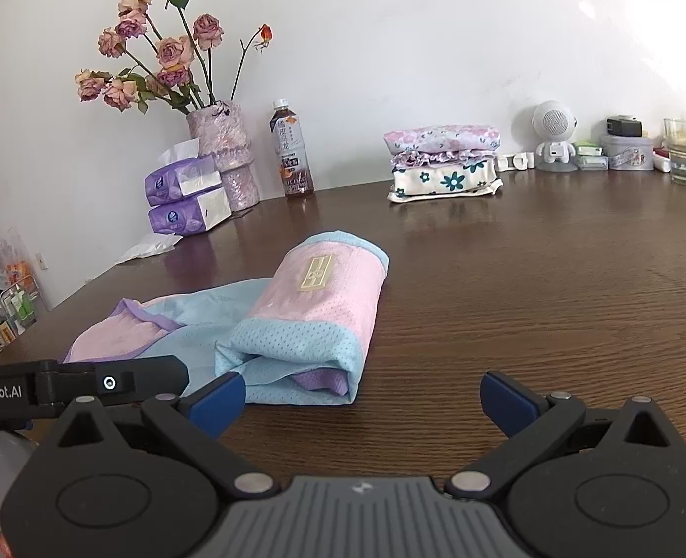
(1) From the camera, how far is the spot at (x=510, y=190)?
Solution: 51.1cm
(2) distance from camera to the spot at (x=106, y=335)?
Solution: 32.6cm
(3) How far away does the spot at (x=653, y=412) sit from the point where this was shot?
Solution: 5.9cm
